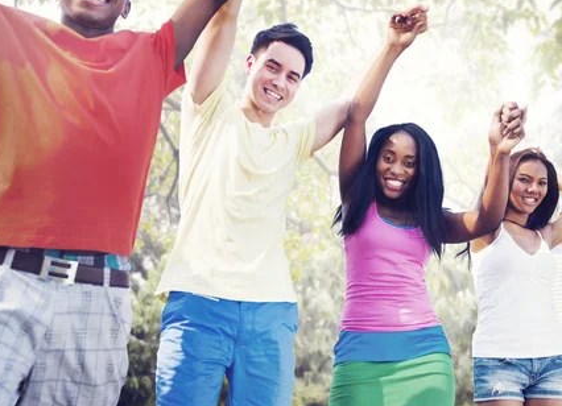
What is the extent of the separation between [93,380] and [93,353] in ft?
0.17

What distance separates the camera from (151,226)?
4978 millimetres

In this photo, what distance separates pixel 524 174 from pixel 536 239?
239mm

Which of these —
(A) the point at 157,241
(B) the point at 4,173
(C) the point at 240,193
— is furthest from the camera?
(A) the point at 157,241

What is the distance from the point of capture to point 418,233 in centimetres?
215

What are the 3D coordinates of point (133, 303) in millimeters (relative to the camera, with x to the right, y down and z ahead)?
(-1050, 722, 5068)

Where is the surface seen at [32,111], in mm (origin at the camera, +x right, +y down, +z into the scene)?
(-503, -185, 1452)

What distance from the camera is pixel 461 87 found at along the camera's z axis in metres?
5.41

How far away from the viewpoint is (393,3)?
533 centimetres

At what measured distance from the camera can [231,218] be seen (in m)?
1.89

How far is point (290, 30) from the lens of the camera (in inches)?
87.3

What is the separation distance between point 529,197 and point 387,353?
90 cm

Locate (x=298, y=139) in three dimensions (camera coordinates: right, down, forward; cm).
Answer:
(5, -19, 211)

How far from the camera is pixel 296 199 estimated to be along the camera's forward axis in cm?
509

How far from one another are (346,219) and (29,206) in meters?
1.05

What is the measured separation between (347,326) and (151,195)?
3303mm

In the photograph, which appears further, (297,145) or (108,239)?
(297,145)

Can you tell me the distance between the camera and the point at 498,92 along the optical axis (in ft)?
17.7

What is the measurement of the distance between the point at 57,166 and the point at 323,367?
4.71 m

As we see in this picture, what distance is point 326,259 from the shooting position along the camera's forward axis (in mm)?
5024

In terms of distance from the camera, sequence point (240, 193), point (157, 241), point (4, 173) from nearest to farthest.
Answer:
1. point (4, 173)
2. point (240, 193)
3. point (157, 241)

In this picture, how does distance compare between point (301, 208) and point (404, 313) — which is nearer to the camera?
point (404, 313)
